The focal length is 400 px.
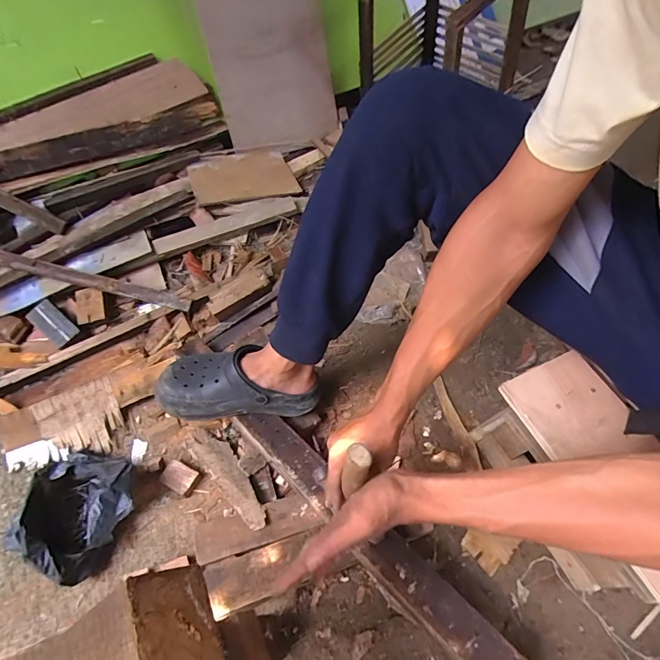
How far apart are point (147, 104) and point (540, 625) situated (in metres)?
1.313

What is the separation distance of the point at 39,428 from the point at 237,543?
1.401 ft

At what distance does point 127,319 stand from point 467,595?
0.823m

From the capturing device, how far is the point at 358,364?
0.810m

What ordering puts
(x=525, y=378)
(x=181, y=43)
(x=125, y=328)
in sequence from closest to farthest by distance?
1. (x=525, y=378)
2. (x=125, y=328)
3. (x=181, y=43)

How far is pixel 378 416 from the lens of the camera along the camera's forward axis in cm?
47.4

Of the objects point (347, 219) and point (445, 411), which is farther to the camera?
point (445, 411)

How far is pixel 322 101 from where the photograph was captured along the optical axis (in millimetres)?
1263

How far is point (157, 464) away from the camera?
0.701m

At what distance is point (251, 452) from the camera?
2.286 feet

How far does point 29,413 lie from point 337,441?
60.1 cm

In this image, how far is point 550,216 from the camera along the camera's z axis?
1.065 ft

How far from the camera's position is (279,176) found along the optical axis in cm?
108.1

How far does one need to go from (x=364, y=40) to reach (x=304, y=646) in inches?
50.54

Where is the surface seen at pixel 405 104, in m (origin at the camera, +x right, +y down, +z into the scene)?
(0.070, -0.207, 0.371)

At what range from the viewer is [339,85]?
1299 millimetres

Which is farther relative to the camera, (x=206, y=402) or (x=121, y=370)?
(x=121, y=370)

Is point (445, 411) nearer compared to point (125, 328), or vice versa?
point (445, 411)

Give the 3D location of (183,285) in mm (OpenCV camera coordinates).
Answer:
(-340, -104, 936)

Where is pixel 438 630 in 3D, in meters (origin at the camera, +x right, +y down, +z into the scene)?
(0.133, 0.368, 0.494)

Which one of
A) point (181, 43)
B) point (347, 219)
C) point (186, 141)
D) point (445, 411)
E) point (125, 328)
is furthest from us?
point (186, 141)

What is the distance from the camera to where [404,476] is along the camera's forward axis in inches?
15.38

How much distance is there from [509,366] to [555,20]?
1574 millimetres
